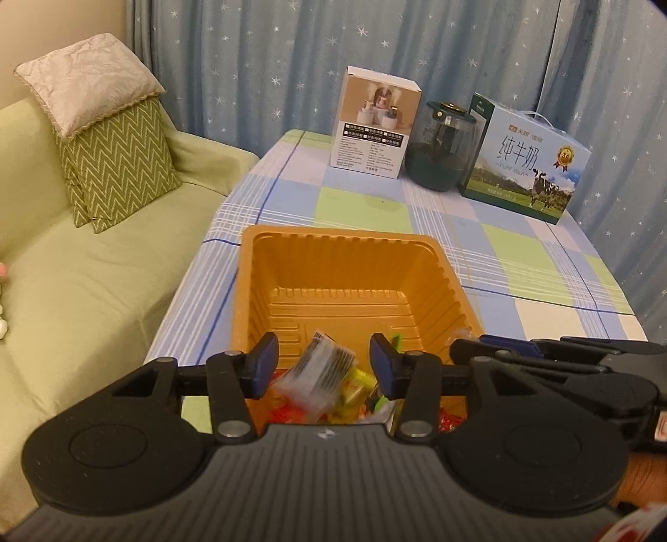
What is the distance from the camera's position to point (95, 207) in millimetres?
784

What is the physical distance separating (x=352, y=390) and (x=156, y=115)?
110.0 centimetres

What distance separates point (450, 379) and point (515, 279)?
41.2 cm

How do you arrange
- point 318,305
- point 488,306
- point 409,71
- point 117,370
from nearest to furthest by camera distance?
1. point 318,305
2. point 488,306
3. point 117,370
4. point 409,71

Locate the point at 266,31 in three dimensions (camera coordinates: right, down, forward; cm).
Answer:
(-19.1, -74.1, 77.7)

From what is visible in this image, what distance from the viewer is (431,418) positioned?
0.06 metres

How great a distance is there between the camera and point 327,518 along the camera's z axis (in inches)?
1.47

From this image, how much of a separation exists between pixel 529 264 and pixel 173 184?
1.09 m

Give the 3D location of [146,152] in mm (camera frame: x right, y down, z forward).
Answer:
(-601, -373, 872)

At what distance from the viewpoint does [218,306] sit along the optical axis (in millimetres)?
308

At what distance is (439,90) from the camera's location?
28.77 inches

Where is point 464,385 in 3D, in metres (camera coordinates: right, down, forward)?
(0.045, 0.039, 0.089)

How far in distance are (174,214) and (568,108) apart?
121.3cm

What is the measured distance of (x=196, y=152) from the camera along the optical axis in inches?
39.38

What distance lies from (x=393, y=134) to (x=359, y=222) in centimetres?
20.1

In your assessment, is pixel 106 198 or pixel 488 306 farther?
pixel 106 198

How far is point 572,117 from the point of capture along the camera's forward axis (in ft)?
1.80

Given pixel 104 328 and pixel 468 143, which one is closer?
pixel 468 143

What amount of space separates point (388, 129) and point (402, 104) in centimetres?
5.4

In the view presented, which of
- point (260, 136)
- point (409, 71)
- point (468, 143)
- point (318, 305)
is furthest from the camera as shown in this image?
point (260, 136)

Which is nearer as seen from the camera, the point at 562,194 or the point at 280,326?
the point at 280,326

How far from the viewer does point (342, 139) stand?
53.5 cm

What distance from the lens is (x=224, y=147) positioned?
97.9cm
